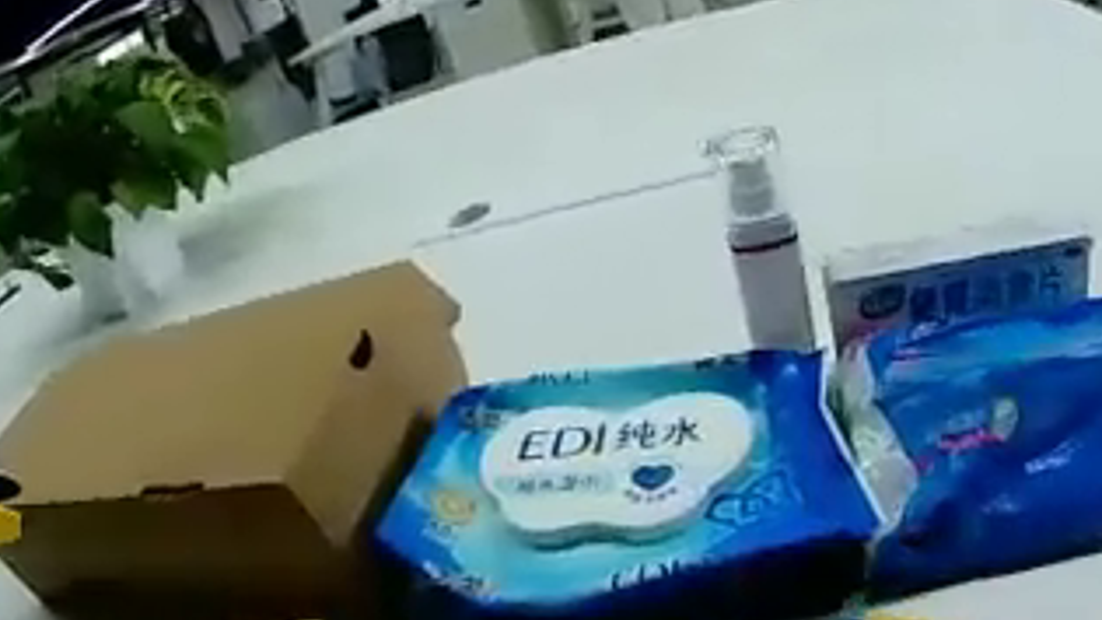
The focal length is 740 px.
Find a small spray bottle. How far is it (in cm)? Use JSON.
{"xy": [760, 225], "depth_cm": 27.9}
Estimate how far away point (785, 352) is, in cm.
29.6
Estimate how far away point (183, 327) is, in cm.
38.5
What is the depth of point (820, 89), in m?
0.637
